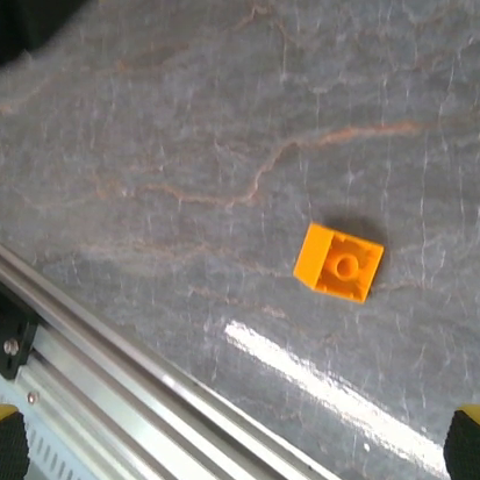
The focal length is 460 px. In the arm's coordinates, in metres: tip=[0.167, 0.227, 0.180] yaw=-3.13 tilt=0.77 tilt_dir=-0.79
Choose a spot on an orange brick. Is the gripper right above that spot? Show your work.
Orange brick: pixel (339, 260)
Spot straight below the gripper: (418, 341)
Error right in the picture ≈ -0.033 m
Error up in the picture ≈ 0.041 m
Picture right, in the arm's axes = (cos(yaw), sin(yaw)) = (cos(-3.13), sin(-3.13)) = (-1.000, -0.012)
Picture up, in the arm's axes = (-sin(yaw), cos(yaw)) = (0.012, -1.000)
Move = error right × picture right + error up × picture up = -0.033 × (-1.000, -0.012) + 0.041 × (0.012, -1.000) = (0.033, -0.041) m
Goal = tip + move = (0.167, 0.227) + (0.033, -0.041) = (0.200, 0.186) m
Length of the move = √(0.033² + (-0.041)²) = 0.053 m
Lined up (within 0.02 m)? 0.053 ≥ 0.02, so no
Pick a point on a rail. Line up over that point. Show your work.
Rail: pixel (124, 362)
Spot straight below the gripper: (418, 341)
Error right in the picture ≈ -0.211 m
Error up in the picture ≈ -0.029 m
Picture right, in the arm's axes = (cos(yaw), sin(yaw)) = (cos(-3.13), sin(-3.13)) = (-1.000, -0.012)
Picture up, in the arm's axes = (-sin(yaw), cos(yaw)) = (0.012, -1.000)
Move = error right × picture right + error up × picture up = -0.211 × (-1.000, -0.012) + (-0.029) × (0.012, -1.000) = (0.211, 0.032) m
Goal = tip + move = (0.167, 0.227) + (0.211, 0.032) = (0.378, 0.259) m
Length of the move = √(0.211² + 0.032²) = 0.213 m
Lined up to begin with (within 0.02 m)? 0.213 ≥ 0.02, so no
